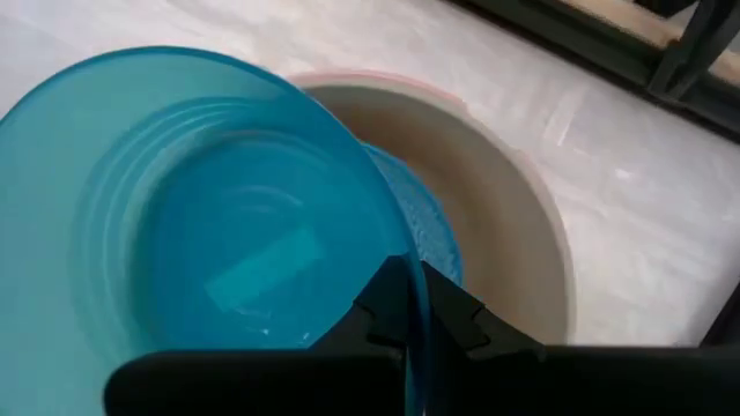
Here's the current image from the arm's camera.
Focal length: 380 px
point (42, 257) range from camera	13cm
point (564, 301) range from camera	23cm
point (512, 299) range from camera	23cm
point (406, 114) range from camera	21cm
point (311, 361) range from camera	3cm
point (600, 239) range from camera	23cm
